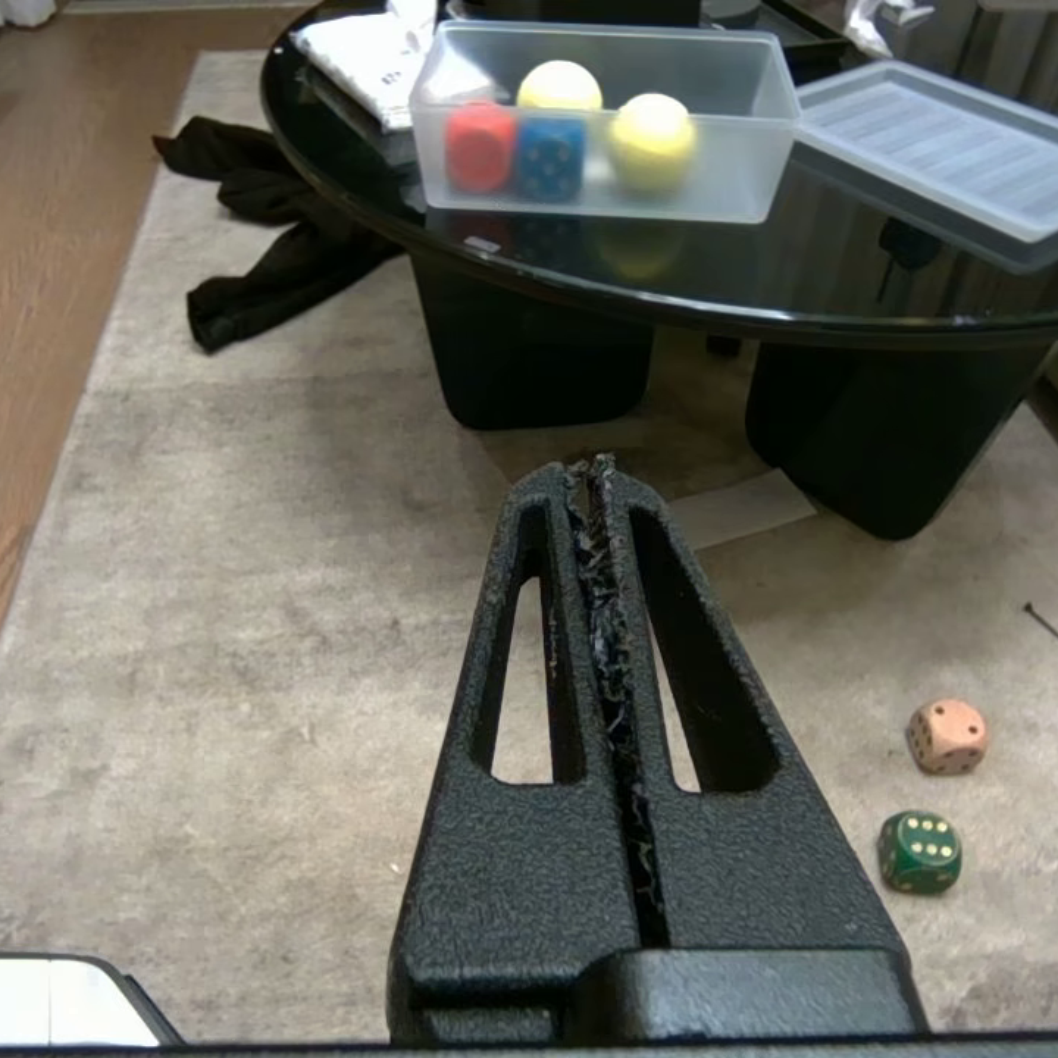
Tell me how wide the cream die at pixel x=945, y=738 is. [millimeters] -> 63 millimeters
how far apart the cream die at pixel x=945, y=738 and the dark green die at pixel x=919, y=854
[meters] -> 0.121 meters
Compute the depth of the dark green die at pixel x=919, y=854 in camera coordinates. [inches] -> 28.2 inches
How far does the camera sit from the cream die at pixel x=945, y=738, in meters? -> 0.797 meters
